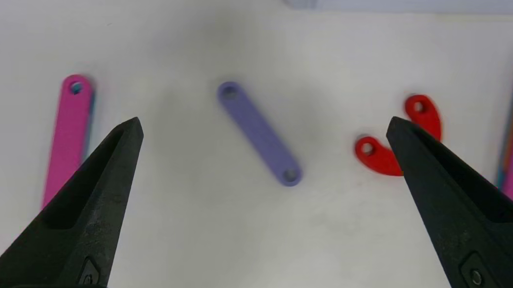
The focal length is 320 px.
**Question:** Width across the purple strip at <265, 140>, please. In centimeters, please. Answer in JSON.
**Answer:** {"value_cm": 1.7}

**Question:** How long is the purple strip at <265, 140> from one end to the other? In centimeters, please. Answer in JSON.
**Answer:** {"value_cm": 8.9}

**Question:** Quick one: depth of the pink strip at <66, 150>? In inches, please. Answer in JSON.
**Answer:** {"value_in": 8.3}

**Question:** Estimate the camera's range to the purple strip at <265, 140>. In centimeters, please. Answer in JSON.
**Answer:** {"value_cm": 22.4}

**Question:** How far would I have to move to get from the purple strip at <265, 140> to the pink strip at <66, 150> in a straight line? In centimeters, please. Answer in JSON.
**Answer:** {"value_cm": 13.5}

